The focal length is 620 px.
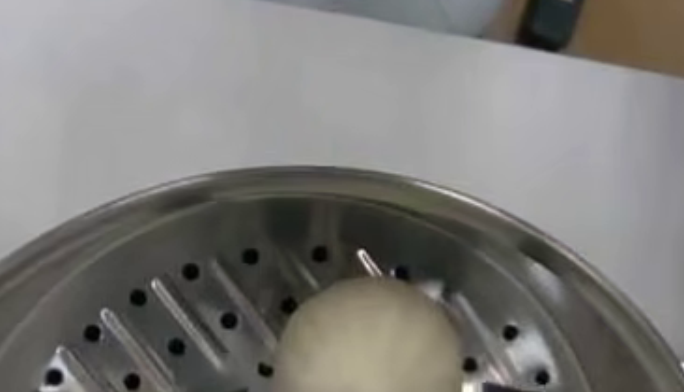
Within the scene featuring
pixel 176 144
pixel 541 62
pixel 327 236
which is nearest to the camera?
pixel 327 236

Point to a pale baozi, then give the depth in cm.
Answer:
(365, 366), 20.4 cm

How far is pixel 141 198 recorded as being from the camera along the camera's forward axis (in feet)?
0.561

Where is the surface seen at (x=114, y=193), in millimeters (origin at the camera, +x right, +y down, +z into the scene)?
(-141, -1, 385)

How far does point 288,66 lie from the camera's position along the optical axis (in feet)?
1.322

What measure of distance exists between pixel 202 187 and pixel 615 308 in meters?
0.129

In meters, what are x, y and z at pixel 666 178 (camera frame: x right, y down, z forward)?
(0.226, -0.012, 0.432)

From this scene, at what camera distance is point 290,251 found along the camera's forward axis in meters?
0.247

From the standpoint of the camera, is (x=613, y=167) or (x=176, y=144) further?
(x=613, y=167)

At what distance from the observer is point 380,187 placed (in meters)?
0.182

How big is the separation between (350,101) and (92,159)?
0.166 m

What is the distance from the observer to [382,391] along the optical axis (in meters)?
0.208

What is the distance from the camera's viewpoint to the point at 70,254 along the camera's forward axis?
0.173m

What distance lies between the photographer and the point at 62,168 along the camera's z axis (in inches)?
15.00

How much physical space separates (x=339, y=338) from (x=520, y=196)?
9.68 inches

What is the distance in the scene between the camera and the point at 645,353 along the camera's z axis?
0.188 meters

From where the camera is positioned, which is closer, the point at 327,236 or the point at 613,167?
the point at 327,236

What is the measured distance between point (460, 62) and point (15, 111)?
0.925 feet
